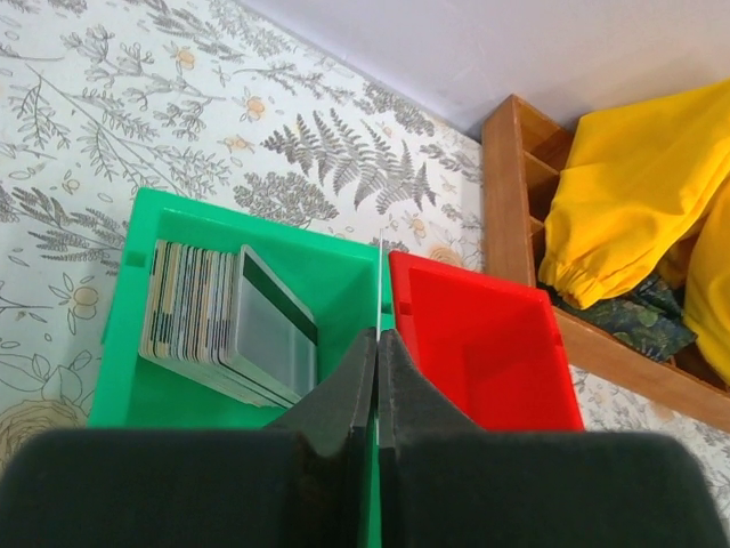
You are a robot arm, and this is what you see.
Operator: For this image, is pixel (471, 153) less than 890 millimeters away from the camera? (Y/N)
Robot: Y
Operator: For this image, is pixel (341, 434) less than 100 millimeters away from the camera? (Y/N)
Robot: Y
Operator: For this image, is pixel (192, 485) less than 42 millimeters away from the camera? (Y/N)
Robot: Y
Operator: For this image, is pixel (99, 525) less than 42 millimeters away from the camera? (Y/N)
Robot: Y
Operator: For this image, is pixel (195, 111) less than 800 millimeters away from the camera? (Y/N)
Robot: Y
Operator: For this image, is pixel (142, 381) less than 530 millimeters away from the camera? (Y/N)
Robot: Y
